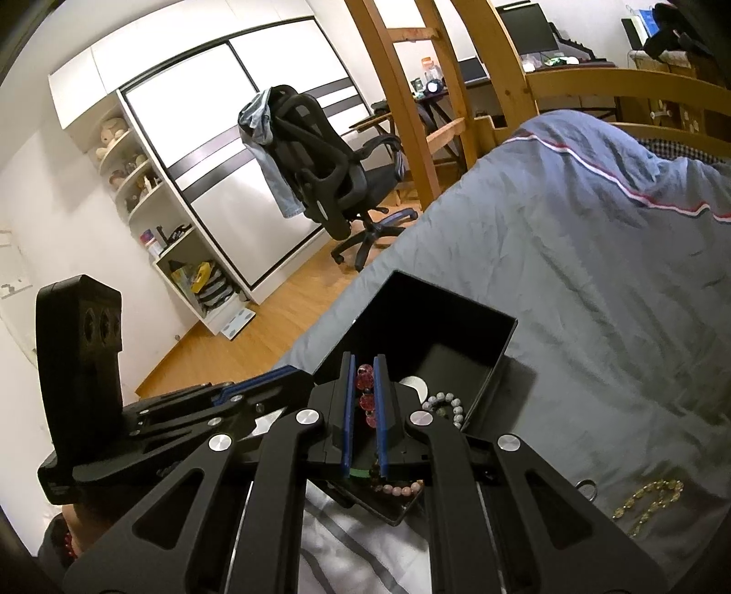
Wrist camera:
Operator: From the camera's point of view, which is nearer: the surface at column 430, row 110 or the surface at column 505, row 238?
Robot: It looks like the surface at column 505, row 238 is nearer.
Operator: In this image, which is closer: the surface at column 436, row 230 or the surface at column 237, row 282?
Robot: The surface at column 436, row 230 is nearer.
Operator: Out of the surface at column 297, row 320 and the surface at column 348, row 189, which is closer in?
Robot: The surface at column 348, row 189 is the nearer one.
Operator: need distance the surface at column 430, row 110 to the surface at column 460, row 61
Robot: About 0.5 metres, straight-line.
Operator: In this picture, how far from the camera is the surface at column 460, row 61?
Robot: It's about 1.3 metres away.
Operator: Please give distance of the surface at column 505, row 238 from the surface at column 297, row 320.
Robot: roughly 1.4 metres
